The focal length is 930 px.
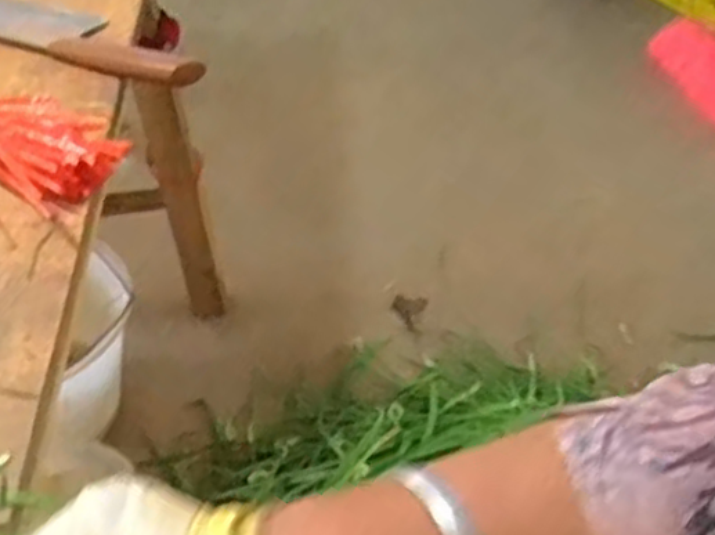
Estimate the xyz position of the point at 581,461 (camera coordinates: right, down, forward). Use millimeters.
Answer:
(77, 67, 329)

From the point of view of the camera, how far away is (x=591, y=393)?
4.013ft

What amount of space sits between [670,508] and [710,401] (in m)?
0.043

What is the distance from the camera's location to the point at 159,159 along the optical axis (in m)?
1.156

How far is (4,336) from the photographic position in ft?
1.665

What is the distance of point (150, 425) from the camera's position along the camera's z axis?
1210 millimetres

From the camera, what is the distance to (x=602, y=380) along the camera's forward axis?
1224mm

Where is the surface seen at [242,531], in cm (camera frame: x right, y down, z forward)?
(-3.8, 8.8, 30.9)

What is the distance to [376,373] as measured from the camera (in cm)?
132.4

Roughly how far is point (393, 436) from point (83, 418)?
1.191ft

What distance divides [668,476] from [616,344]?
977 millimetres

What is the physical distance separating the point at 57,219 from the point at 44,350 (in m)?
0.113

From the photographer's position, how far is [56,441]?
1037 millimetres

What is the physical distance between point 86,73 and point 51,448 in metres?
0.488

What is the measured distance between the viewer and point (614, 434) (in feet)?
1.107

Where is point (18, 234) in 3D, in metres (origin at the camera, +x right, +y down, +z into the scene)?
(-0.214, -0.021, 0.575)

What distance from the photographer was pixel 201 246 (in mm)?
1262
